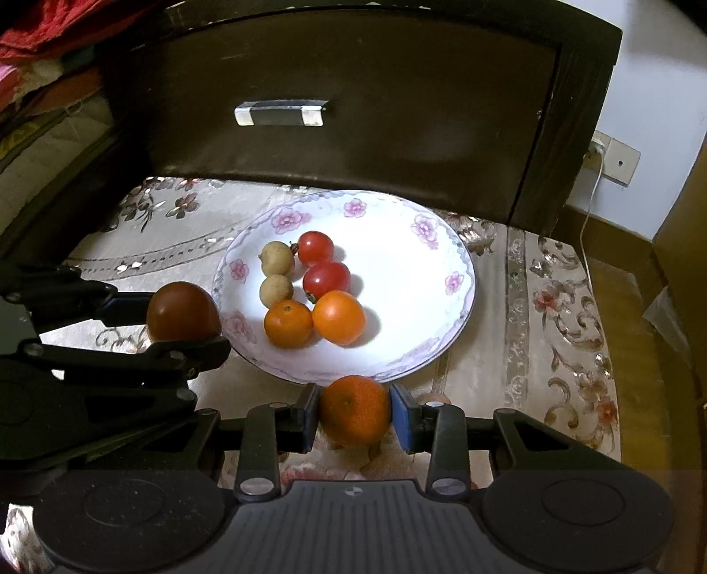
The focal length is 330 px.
Which is the closer of the two, pixel [168, 80] or pixel [403, 349]? Answer in a sentence.
In the comparison between pixel [168, 80] and pixel [403, 349], the closer to the camera is pixel [403, 349].

I want to know how far pixel [403, 349] is from pixel [143, 337]. Answer in a sentence.
The estimated distance from pixel [143, 337] to pixel [403, 349] is 8.0in.

Which of pixel [626, 260] and pixel [495, 73] is at the greater distance from the camera? Answer in a sentence.
Of pixel [626, 260] and pixel [495, 73], the more remote from the camera is pixel [626, 260].

How far is it from pixel [259, 68] over to pixel [626, 260]? Answer in a sentence.
Pixel [259, 68] and pixel [626, 260] sit about 34.3in from each other.

Which is more close to camera, pixel [119, 246] or pixel [259, 68]? Answer in a sentence.
Weighing pixel [119, 246] against pixel [259, 68] for camera distance, the nearer is pixel [259, 68].

what depth is pixel [143, 337] at
Answer in a sentence.
Along the camera's viewing axis, pixel [143, 337] is 8.9in out.

How far are pixel [495, 73] and pixel [168, 80] from each other? Answer in a sentence.
distance from pixel [495, 73] to pixel [168, 80] is roughly 12.8in

